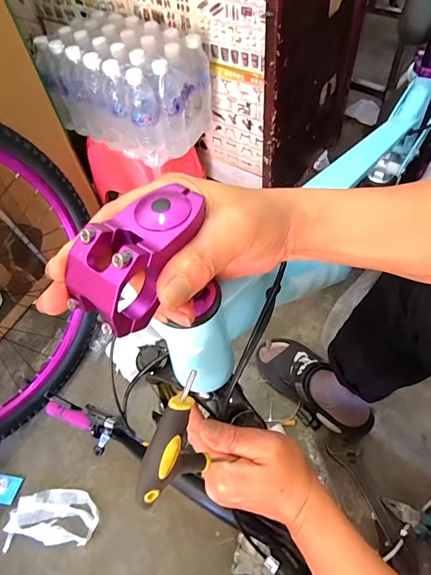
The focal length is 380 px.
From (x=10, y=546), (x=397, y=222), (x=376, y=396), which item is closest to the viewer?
(x=397, y=222)

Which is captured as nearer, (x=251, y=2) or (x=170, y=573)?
(x=170, y=573)

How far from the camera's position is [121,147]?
35.96 inches

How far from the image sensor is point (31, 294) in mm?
797

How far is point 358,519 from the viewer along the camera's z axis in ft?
2.28

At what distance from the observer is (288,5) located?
72.4 centimetres

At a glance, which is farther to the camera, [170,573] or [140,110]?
[140,110]

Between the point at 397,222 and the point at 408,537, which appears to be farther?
the point at 408,537

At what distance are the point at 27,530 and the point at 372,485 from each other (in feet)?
2.17

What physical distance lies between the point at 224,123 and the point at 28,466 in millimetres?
954

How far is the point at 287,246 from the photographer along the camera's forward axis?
267 mm

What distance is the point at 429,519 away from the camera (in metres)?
0.67

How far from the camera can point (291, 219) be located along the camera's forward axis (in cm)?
25.7

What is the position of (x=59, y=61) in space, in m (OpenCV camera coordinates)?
(-0.352, -0.508, 0.845)

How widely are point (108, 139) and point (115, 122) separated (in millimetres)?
83

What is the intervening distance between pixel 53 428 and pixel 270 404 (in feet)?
1.62

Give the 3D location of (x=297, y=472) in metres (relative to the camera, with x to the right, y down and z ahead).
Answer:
(0.070, 0.157, 0.320)

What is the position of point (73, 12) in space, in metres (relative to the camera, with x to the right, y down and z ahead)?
(-0.391, -0.756, 1.034)

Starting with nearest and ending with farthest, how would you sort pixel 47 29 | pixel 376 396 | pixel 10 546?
pixel 376 396 < pixel 10 546 < pixel 47 29

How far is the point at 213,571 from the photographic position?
2.210 ft

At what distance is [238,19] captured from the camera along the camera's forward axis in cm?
77.7

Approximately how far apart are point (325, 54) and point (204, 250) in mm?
973

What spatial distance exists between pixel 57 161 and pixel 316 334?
0.76 m
